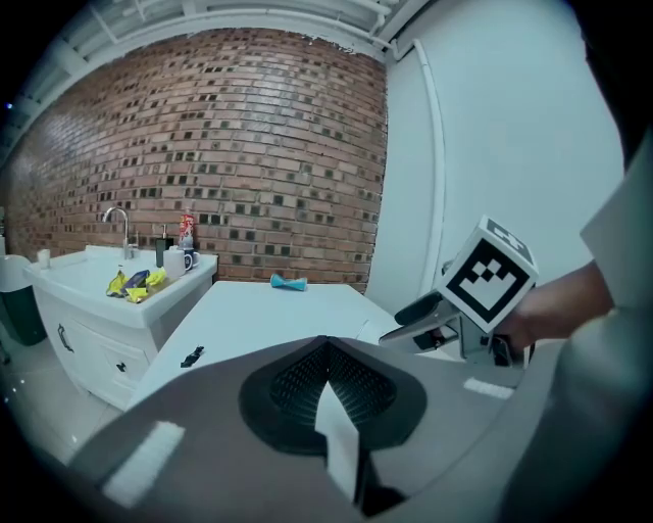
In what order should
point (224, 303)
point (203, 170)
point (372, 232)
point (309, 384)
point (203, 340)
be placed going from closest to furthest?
point (309, 384)
point (203, 340)
point (224, 303)
point (203, 170)
point (372, 232)

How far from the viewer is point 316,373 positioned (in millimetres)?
83

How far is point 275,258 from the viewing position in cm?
73.1

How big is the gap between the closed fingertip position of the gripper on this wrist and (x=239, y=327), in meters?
0.307

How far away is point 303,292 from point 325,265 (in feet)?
0.897

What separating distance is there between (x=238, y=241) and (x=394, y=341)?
724 millimetres

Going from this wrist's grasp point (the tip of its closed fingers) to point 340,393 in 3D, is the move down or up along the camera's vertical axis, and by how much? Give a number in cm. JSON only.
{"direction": "down", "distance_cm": 3.1}

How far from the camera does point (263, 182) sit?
2.106 feet

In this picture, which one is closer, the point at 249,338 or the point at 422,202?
the point at 249,338

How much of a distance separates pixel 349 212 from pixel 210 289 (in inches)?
28.45

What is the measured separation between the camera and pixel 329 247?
2.641 feet

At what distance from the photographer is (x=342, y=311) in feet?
1.565

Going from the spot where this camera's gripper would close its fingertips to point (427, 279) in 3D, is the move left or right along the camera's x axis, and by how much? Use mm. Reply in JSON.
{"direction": "right", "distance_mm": 371}

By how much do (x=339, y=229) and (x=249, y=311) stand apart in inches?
23.07

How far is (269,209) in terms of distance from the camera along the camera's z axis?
2.223 ft

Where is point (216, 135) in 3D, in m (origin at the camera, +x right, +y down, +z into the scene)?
(-0.522, -0.600, 0.517)

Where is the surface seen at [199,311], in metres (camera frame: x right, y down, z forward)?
(-0.334, 0.132, 0.328)

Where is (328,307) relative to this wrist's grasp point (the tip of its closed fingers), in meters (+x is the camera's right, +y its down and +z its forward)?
(-0.002, 0.099, 0.375)

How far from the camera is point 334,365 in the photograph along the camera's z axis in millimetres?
90

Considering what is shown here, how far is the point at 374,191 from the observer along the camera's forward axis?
0.822m

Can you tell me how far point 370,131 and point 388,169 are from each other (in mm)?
262

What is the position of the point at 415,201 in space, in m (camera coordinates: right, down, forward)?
(0.398, -0.265, 0.605)

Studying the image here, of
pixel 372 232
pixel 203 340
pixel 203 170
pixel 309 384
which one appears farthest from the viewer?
pixel 372 232

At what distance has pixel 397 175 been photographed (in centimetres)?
71.3

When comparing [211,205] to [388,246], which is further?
[388,246]

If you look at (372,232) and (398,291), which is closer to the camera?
(398,291)

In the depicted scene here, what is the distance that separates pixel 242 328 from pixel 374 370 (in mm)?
347
